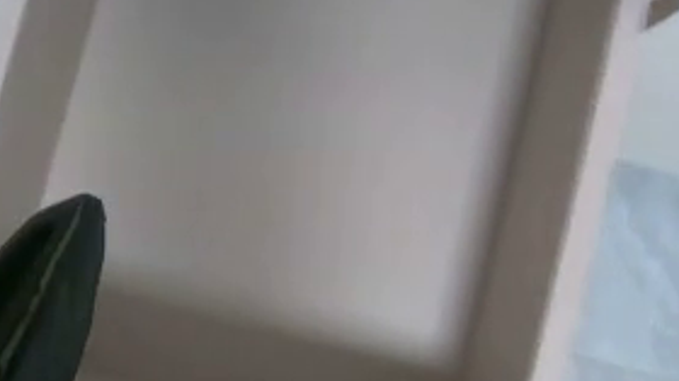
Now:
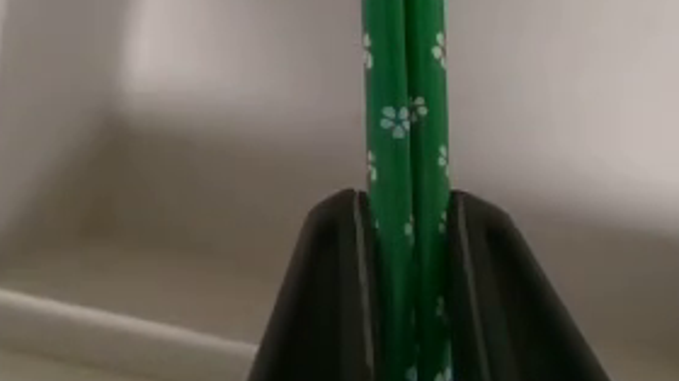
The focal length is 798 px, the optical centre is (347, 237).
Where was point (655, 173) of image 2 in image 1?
[386, 319]
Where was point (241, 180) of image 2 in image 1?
[106, 315]
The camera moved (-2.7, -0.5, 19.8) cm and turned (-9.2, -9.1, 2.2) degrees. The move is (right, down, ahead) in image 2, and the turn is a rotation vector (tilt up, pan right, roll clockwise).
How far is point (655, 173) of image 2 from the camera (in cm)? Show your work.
In image 1: (386, 319)
Lens distortion: small
With the camera's turn undone = (386, 319) rotated by (9.2, 9.1, -2.2) degrees = (516, 187)
Disparity in x = 516 − 655 = -139 px
Pixels from centre = 516 − 347 = 169 px
Depth = (focal length × move right − pixels from centre × move ahead) ÷ disparity = (798 × (-2.7) − 169 × 19.8) ÷ (-139) = (-2154.6 − 3346.2) ÷ (-139) = -5500.8 ÷ (-139) = 39.6 cm
